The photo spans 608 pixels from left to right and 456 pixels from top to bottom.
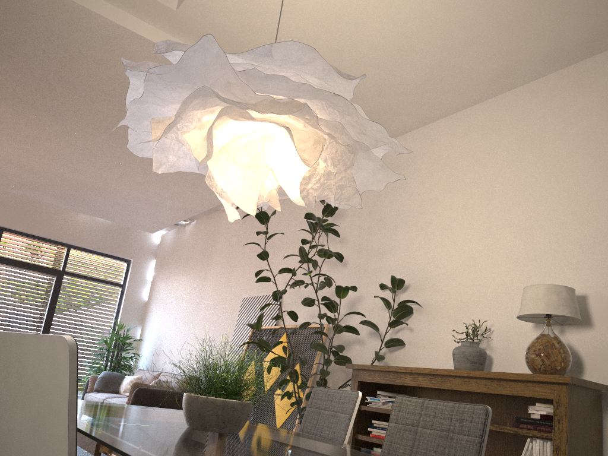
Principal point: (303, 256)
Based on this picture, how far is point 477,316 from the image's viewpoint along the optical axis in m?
4.11

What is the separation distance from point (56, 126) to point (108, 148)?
2.06ft

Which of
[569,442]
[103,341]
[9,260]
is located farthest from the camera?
[103,341]

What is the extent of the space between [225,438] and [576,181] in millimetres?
3251

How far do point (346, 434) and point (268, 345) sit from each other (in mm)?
3186

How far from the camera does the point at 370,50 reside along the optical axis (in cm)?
415

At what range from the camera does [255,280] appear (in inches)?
277

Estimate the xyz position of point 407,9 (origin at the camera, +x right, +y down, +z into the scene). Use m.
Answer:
(0.72, -1.73, 3.67)

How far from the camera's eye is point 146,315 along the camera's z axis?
9.99 metres

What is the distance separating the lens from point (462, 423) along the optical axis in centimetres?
179

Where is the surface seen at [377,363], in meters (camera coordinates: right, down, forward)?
(0.67, 0.98, 4.83)

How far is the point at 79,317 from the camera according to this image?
9549 millimetres

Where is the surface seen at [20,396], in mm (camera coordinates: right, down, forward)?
(-550, 270, 1020)

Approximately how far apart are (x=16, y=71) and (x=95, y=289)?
216 inches

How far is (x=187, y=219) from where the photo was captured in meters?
9.14

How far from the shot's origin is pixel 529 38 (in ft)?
12.4

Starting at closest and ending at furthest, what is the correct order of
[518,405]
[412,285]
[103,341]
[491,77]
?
[518,405] → [491,77] → [412,285] → [103,341]

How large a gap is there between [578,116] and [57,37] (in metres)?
4.15

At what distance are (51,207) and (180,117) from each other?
8.63 meters

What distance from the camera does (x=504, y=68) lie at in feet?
13.6

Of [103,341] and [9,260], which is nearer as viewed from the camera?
[9,260]

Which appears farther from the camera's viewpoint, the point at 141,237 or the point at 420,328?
the point at 141,237

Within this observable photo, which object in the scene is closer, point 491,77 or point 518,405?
point 518,405
